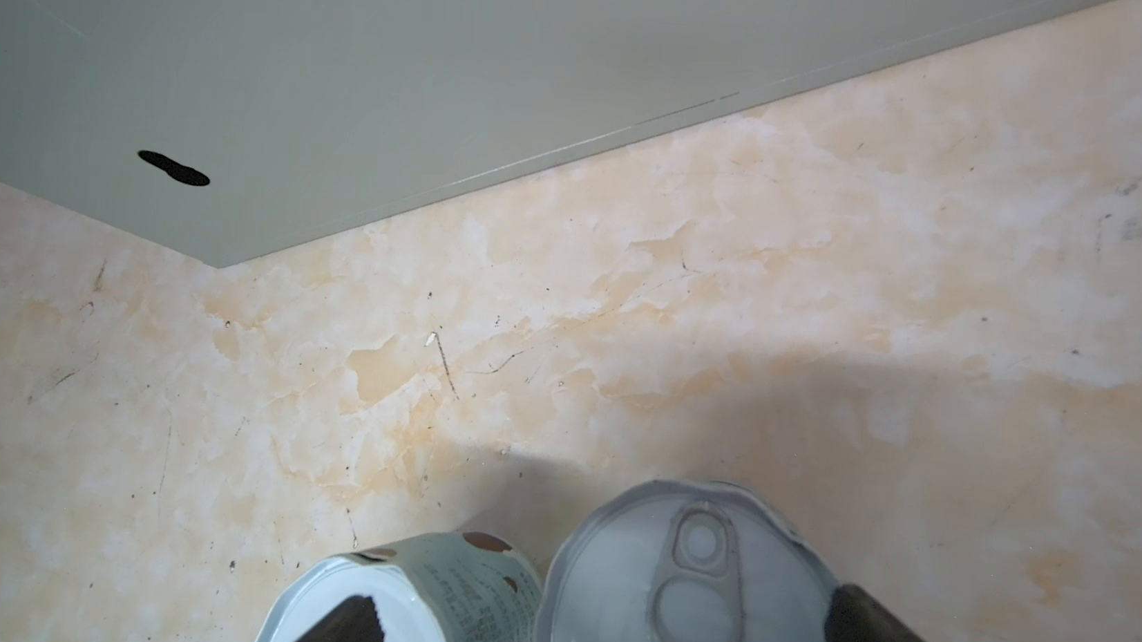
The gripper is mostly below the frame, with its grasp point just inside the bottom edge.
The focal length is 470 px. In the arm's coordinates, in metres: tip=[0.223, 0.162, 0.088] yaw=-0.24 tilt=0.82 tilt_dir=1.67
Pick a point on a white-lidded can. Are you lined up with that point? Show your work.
White-lidded can: at (681, 616)
Where the gripper would land, going straight down: (622, 597)
Offset right in the image ≈ 0.013 m
Offset up in the image ≈ -0.003 m
Image right, in the arm's axes = (cos(yaw), sin(yaw)) = (cos(-0.24), sin(-0.24)) = (0.971, -0.238)
Image up, in the arm's axes = (-sin(yaw), cos(yaw)) = (0.238, 0.971)
Move = offset right * image right + offset up * image up = 0.013 * (0.971, -0.238) + (-0.003) * (0.238, 0.971) = (0.012, -0.006) m
Target = tip + move = (0.223, 0.162) + (0.012, -0.006) = (0.235, 0.156) m
Length of the move = sqrt(0.012^2 + (-0.006)^2) = 0.013 m
Lined up (within 0.02 m)? 0.013 < 0.02, so yes
